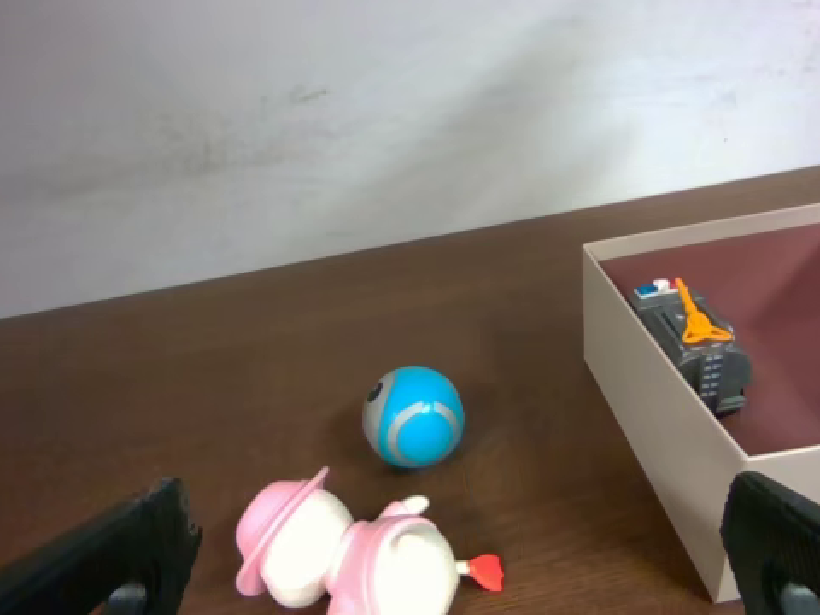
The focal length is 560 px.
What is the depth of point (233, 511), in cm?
32.6
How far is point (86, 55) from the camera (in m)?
0.496
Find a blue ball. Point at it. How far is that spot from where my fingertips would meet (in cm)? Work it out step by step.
Where the fingertips would meet: pixel (459, 505), depth: about 9.5 cm
Blue ball: pixel (415, 421), depth: about 30.2 cm
Ahead = object depth - fingertip depth = 30.2 - 9.5 = 20.7 cm
Right of the fingertips: about -2.6 cm
Down from the fingertips: about 2.7 cm
Distance = sqrt(ahead^2 + right^2 + down^2) = sqrt(20.7^2 + (-2.6)^2 + 2.7^2) = 21.0 cm
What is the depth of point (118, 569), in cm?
7.5
